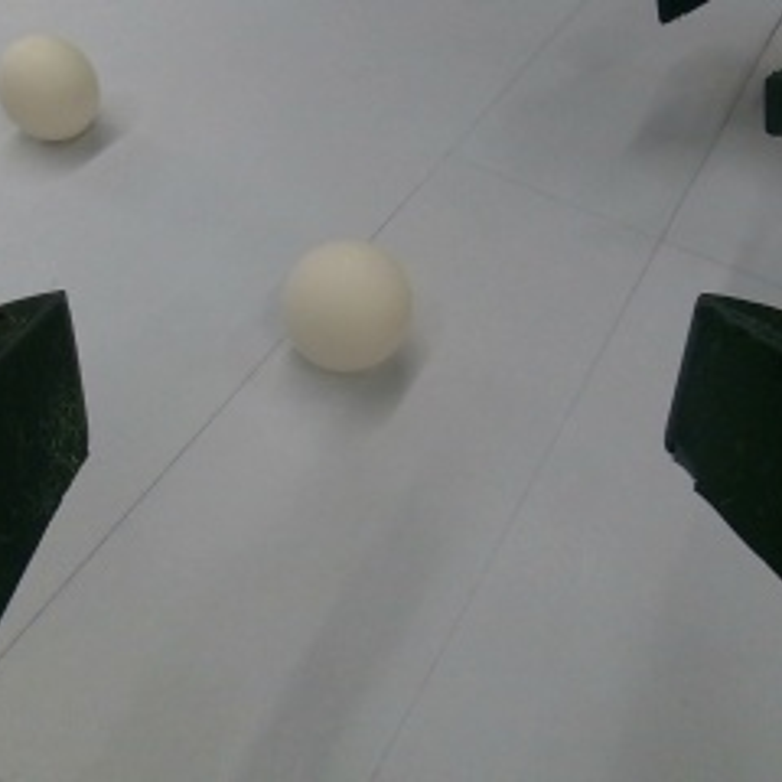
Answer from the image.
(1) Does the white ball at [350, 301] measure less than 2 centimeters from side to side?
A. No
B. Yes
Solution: A
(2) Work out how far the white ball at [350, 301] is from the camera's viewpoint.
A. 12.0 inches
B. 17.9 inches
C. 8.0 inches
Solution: C
